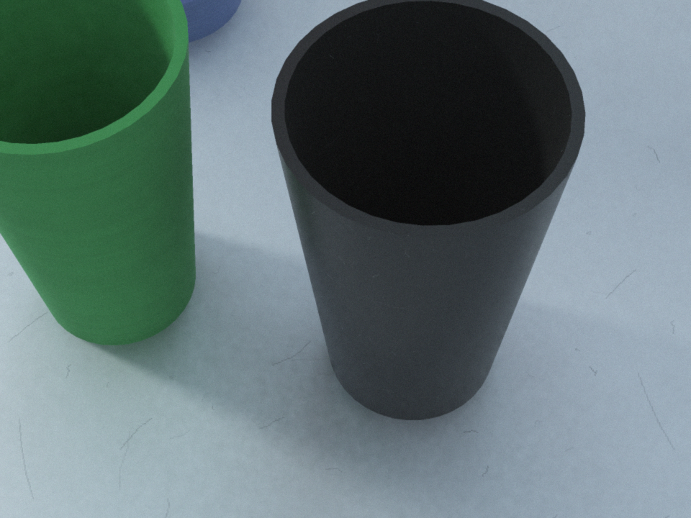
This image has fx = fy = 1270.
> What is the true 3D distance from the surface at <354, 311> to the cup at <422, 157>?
2.2 inches
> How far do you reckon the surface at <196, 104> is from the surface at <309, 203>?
6.4 inches
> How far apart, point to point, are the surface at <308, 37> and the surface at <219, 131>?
5.2 inches
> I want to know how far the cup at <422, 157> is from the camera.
13.5 inches
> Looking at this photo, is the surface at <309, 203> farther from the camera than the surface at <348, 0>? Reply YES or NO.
NO
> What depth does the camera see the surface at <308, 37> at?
11.6 inches
